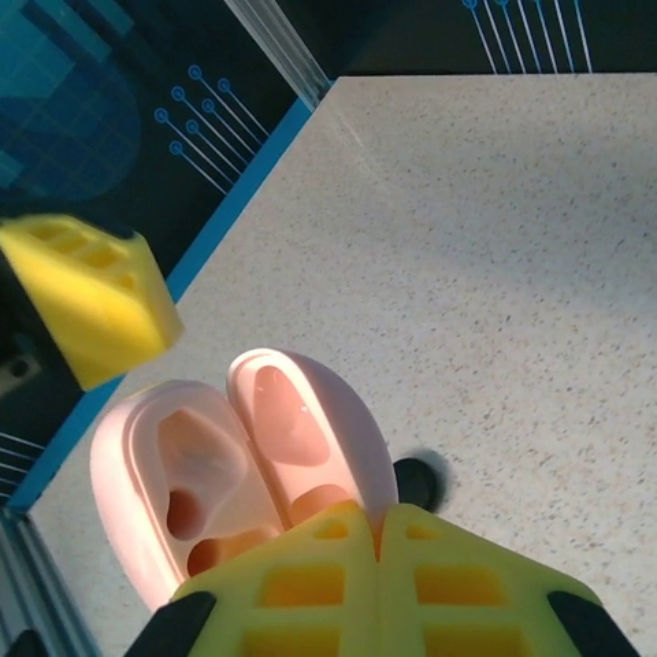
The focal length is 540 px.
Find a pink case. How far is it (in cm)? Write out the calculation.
Location: (200, 472)
Edges: (101, 517), (371, 415)
Size in the image = √((371 - 101)² + (517 - 415)²) = 289 px
True size ≈ 4.6 cm
Depth = focal length × true size / size in the image = 540 × 4.6 / 289 = 8.6 cm
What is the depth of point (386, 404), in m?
0.455
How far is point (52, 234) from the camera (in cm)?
15.3
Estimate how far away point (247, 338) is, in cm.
59.0
